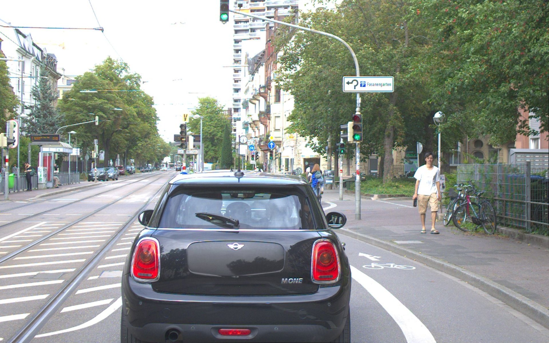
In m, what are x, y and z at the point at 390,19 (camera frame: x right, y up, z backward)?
(5.97, 7.48, -49.66)

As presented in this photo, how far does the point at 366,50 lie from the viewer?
4742 cm

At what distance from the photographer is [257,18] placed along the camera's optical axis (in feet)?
95.0

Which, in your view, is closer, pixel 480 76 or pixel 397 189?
pixel 480 76

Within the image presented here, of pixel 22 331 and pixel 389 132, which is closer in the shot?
pixel 22 331

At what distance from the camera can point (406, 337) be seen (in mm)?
8917

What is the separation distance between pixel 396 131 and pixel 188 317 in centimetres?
4485

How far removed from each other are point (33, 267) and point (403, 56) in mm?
36592

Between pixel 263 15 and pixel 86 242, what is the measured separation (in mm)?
11595

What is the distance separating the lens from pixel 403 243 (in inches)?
735

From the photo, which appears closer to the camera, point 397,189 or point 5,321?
point 5,321

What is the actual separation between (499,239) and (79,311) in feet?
37.9

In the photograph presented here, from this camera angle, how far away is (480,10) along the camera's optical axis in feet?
50.9

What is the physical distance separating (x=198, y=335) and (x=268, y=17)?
22932 mm

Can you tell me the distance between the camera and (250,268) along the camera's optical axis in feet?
22.0

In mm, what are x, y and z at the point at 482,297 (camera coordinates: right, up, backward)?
(2527, -1543, -11796)

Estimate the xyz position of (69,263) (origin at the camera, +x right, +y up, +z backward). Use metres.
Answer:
(-3.21, -1.51, -15.48)

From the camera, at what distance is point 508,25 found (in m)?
14.7

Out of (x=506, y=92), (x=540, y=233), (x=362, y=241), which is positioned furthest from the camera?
(x=362, y=241)

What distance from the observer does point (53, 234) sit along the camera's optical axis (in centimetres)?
2213

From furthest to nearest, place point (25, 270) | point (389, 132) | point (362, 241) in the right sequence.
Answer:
point (389, 132)
point (362, 241)
point (25, 270)

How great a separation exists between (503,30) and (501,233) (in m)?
7.12

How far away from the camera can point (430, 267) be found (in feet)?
50.2
